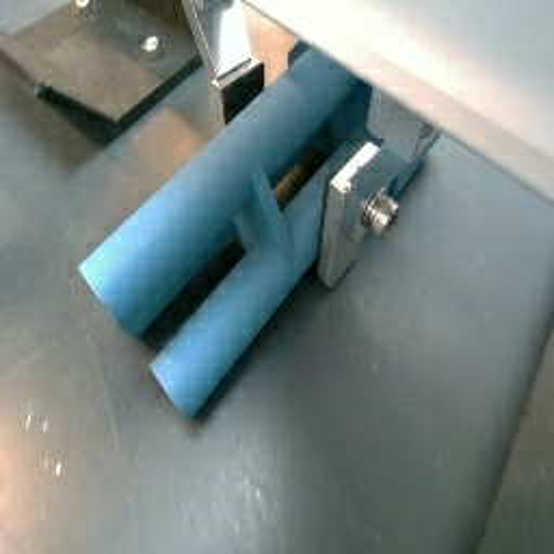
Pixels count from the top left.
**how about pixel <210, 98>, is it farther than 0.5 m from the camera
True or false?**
false

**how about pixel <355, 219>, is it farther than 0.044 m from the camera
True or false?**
true

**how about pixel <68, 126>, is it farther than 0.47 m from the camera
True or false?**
false

